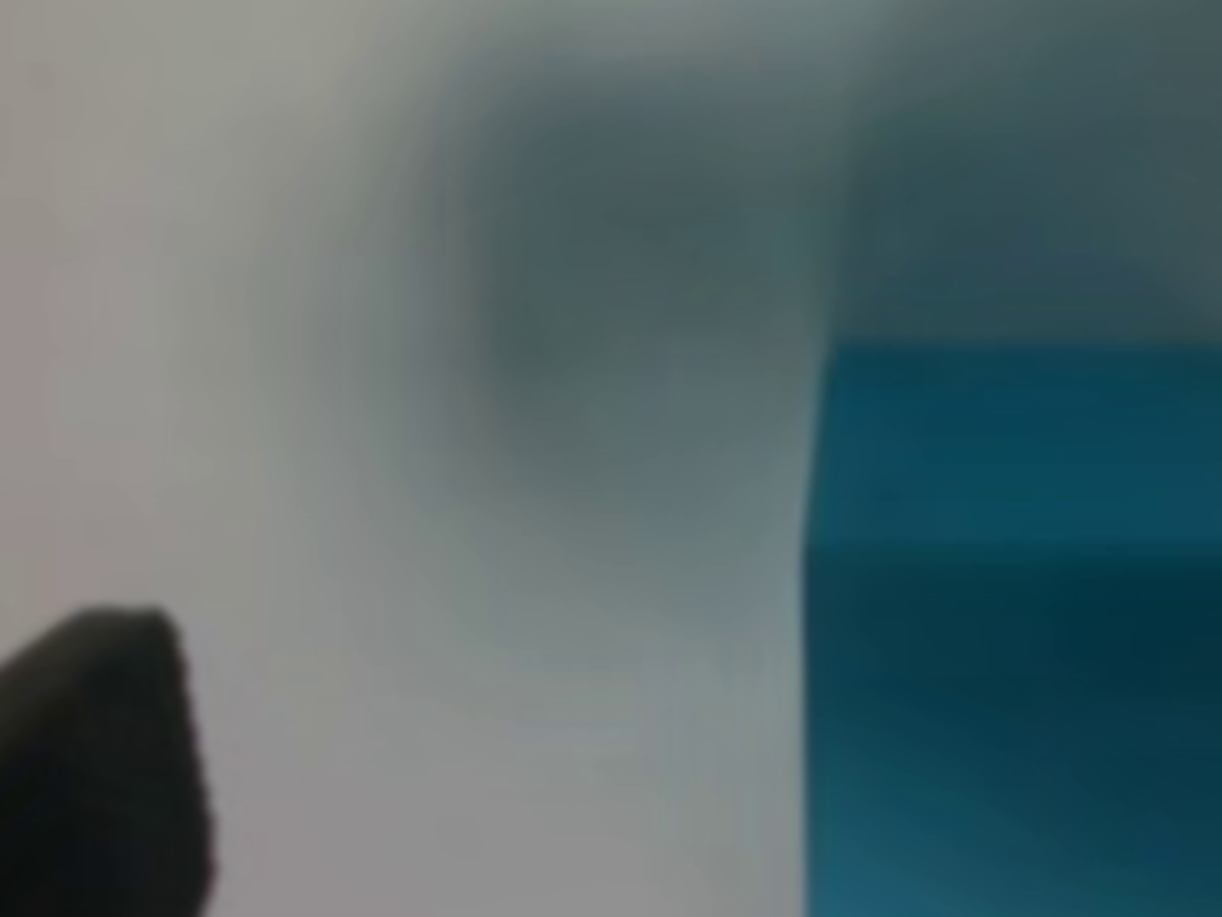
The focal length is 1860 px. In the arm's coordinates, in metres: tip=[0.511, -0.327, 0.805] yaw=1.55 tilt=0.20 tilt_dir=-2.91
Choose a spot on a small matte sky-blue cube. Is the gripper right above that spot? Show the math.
Small matte sky-blue cube: at (1086, 637)
Spot straight below the gripper: (881, 621)
Error right in the image ≈ 0.015 m
Error up in the image ≈ -0.001 m
Image right, in the arm's axes = (cos(yaw), sin(yaw)) = (cos(1.55), sin(1.55)) = (0.021, 1.000)
Image up, in the arm's axes = (-sin(yaw), cos(yaw)) = (-1.000, 0.021)
Move = error right × image right + error up × image up = 0.015 × (0.021, 1.000) + (-0.001) × (-1.000, 0.021) = (0.001, 0.015) m
Target = tip + move = (0.511, -0.327) + (0.001, 0.015) = (0.512, -0.312) m
Length of the move = √(0.001² + 0.015²) = 0.015 m
Lined up (within 0.02 m)? 0.015 < 0.02, so yes
